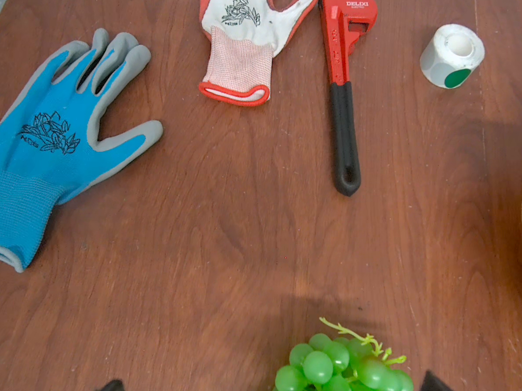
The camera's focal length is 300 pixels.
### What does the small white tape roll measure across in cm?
5.1

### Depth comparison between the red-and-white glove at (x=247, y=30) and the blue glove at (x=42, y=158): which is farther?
red-and-white glove

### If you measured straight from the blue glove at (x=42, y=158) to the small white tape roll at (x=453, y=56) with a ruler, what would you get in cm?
39.4

